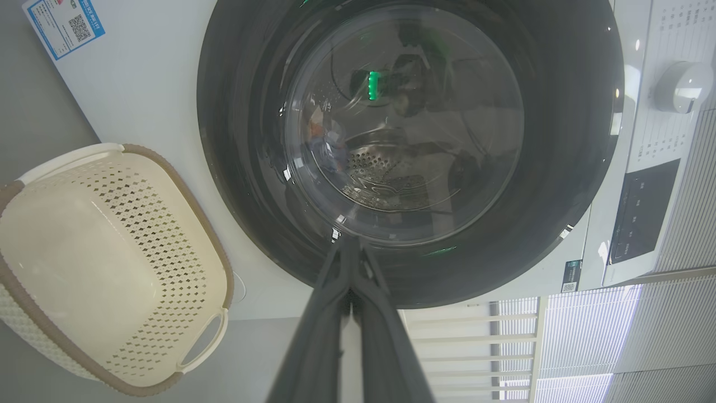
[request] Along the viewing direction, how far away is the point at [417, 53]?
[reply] 30.2 centimetres.
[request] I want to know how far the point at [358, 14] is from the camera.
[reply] 29.2 centimetres.
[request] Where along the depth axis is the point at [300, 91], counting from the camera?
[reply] 34.1 centimetres.
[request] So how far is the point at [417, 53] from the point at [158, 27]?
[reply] 30.6 centimetres.
